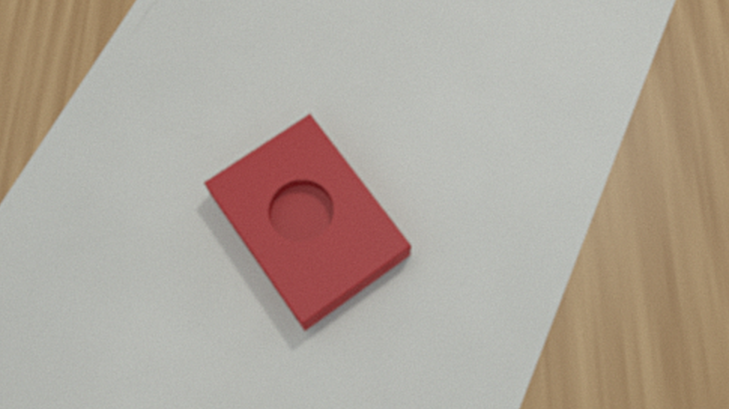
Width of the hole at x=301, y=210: 2.5 cm
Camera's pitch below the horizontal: 71°
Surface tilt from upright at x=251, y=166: 90°
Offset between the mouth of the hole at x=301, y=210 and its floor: 0.7 cm
